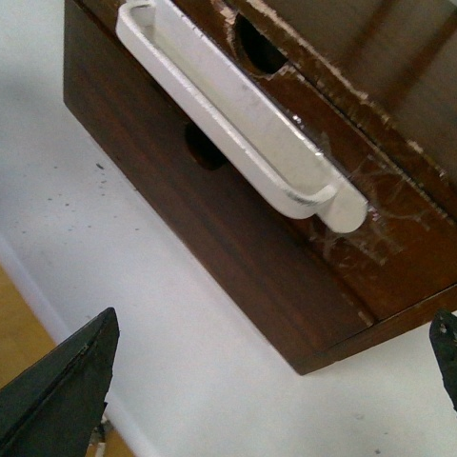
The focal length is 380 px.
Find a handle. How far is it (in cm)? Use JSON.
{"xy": [236, 114], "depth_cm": 22.2}
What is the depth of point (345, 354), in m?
0.27
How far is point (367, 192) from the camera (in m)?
0.20
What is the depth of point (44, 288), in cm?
28.8
